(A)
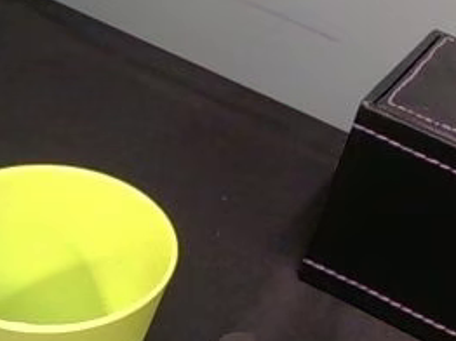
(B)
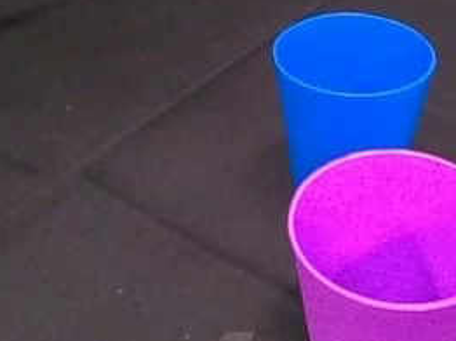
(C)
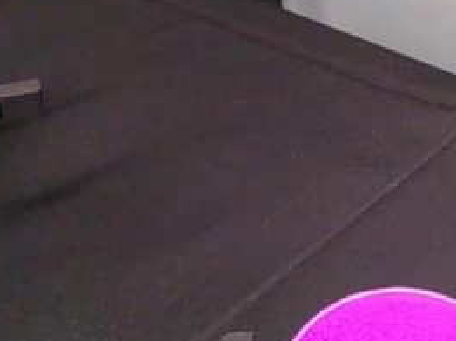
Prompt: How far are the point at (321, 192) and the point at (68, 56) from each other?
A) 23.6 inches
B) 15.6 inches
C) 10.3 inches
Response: C) 10.3 inches

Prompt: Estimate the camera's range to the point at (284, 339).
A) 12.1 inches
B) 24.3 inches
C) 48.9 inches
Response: A) 12.1 inches

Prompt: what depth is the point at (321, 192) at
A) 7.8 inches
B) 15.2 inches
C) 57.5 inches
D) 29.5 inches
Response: B) 15.2 inches

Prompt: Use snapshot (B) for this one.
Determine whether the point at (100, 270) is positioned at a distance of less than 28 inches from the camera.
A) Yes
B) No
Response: A) Yes

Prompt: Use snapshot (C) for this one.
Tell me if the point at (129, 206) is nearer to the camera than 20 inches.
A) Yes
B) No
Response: A) Yes

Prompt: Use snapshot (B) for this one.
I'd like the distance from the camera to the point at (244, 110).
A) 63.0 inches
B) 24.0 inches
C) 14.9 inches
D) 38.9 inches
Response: C) 14.9 inches

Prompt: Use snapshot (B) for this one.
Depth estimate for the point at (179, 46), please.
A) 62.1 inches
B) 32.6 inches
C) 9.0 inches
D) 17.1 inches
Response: D) 17.1 inches

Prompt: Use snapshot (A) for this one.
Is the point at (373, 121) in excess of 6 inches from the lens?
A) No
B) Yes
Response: B) Yes

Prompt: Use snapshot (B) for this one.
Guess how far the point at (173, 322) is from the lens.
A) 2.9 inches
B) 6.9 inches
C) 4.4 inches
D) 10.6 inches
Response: D) 10.6 inches

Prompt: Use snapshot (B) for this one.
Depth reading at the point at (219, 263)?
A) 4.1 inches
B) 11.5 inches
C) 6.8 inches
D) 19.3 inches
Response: B) 11.5 inches

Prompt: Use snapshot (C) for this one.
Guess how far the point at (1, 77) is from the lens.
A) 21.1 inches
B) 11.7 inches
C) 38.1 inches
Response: A) 21.1 inches

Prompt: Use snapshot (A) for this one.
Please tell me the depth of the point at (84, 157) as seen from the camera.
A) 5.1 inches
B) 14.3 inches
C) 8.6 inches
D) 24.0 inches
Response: B) 14.3 inches

